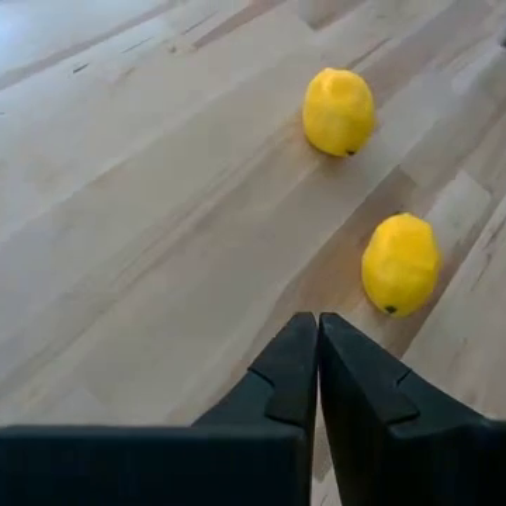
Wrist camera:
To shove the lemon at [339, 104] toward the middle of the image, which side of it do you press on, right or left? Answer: right
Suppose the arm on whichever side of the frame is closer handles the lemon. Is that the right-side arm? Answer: yes
